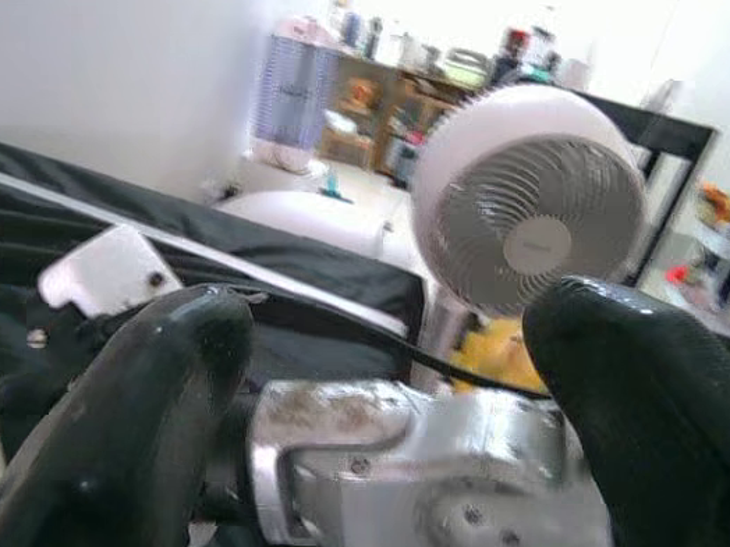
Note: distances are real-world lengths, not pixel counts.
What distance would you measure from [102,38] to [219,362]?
934 millimetres

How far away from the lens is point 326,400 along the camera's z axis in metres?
0.218

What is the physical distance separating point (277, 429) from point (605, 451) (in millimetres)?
149

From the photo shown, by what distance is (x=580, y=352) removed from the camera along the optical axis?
8.6 cm

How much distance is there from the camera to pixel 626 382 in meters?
0.076

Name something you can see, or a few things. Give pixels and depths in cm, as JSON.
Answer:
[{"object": "white fan", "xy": [528, 198], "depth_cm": 54.7}]

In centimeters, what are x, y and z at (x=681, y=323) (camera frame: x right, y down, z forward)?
(4.1, 0.7, 7.5)

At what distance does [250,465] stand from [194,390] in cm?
14.5

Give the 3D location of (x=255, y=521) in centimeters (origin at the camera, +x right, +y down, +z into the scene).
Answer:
(-4.1, 9.3, 20.7)

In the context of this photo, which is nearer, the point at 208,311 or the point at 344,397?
the point at 208,311

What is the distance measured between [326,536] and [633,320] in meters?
0.163

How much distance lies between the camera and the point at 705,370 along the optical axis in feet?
0.221

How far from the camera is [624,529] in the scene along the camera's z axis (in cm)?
7.3

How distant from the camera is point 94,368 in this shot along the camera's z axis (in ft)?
0.220

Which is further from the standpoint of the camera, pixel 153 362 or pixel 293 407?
pixel 293 407

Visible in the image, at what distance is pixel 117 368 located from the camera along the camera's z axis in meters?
0.065

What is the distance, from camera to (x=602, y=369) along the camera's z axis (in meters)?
0.081
